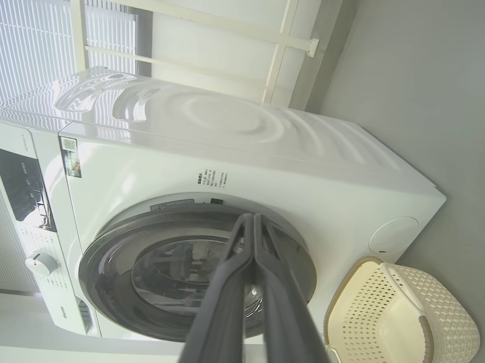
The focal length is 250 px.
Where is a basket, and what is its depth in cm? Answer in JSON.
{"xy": [396, 321], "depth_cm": 58.3}
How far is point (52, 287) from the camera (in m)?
0.55
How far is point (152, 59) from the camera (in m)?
1.19
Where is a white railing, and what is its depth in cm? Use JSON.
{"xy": [279, 37], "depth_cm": 109.9}
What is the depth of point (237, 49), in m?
1.18
